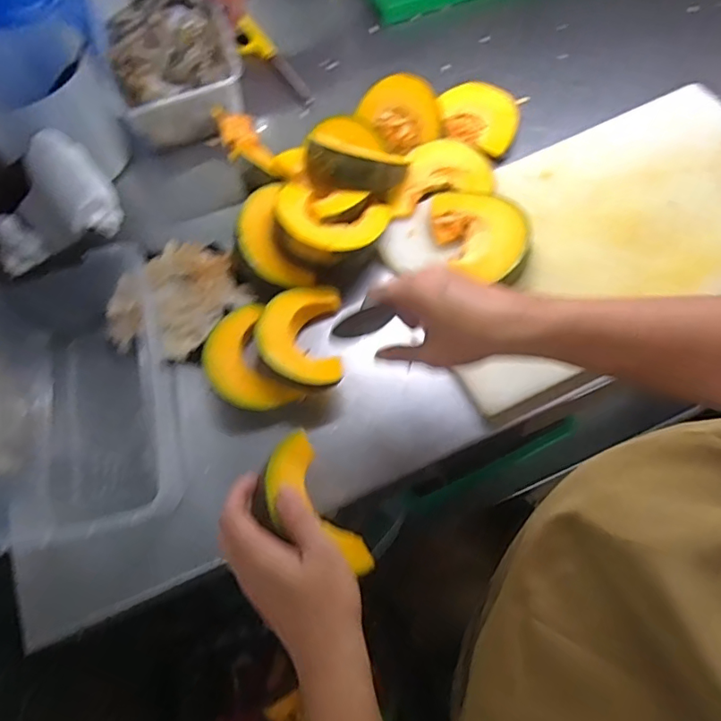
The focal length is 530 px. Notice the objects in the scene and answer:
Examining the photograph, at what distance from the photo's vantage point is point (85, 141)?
0.606 metres

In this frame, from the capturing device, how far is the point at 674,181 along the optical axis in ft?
1.902

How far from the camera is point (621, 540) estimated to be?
0.717ft

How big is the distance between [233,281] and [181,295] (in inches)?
2.25

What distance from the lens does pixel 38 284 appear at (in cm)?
50.8

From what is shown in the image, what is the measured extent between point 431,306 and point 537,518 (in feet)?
0.553

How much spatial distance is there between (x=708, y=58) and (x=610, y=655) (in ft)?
2.903

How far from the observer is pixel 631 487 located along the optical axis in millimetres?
241

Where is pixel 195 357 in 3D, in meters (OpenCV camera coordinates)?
(-0.170, -0.003, 0.544)

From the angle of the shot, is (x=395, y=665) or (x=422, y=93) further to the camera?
(x=395, y=665)

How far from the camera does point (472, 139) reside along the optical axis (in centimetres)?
63.2

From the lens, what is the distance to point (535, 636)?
0.241 metres

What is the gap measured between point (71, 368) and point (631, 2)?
90.0 cm

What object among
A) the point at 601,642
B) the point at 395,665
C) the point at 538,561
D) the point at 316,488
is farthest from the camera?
the point at 395,665

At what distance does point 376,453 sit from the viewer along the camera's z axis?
48.5cm

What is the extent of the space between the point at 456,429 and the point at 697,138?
454 millimetres

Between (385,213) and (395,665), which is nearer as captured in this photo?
(385,213)

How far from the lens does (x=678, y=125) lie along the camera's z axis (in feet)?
2.016

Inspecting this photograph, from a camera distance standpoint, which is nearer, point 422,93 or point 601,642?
point 601,642

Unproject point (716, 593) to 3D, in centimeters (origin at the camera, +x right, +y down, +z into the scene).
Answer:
(12.1, 7.9, 18.0)

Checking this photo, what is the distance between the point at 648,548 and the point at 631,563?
11 mm

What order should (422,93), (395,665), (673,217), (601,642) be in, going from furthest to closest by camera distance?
(395,665), (422,93), (673,217), (601,642)

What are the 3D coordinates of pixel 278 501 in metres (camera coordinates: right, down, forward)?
(-0.058, 0.099, 0.373)
